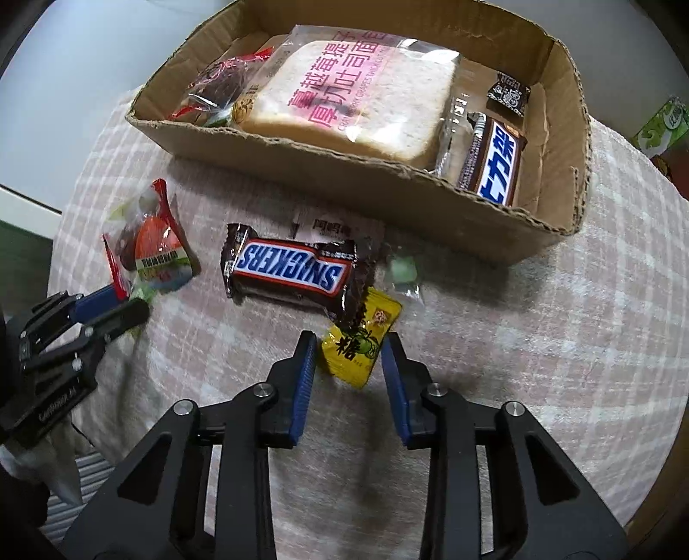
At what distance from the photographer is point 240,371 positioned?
131 millimetres

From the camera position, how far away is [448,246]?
12.7cm

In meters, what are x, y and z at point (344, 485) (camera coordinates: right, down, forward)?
(-0.001, 0.116, 0.111)

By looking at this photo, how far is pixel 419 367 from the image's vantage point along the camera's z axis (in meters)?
0.092

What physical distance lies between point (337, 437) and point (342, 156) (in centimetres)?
12.7

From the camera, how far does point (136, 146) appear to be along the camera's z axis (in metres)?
0.186

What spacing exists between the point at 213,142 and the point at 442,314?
137 millimetres

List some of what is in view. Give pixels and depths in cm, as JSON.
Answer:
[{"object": "yellow candy packet", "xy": [357, 349], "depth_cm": 12.0}]

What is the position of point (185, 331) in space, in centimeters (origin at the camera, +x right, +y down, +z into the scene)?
(-9.9, 3.7, 14.0)

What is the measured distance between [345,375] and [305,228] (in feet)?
0.255

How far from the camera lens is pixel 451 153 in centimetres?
12.8

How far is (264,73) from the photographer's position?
0.114 meters

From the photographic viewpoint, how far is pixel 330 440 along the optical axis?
4.62 inches

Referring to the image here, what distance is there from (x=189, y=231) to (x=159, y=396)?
4.58 inches

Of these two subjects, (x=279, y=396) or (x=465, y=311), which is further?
(x=465, y=311)

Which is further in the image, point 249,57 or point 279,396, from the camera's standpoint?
point 249,57

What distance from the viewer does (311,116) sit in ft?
0.359

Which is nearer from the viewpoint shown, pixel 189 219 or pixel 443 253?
pixel 443 253
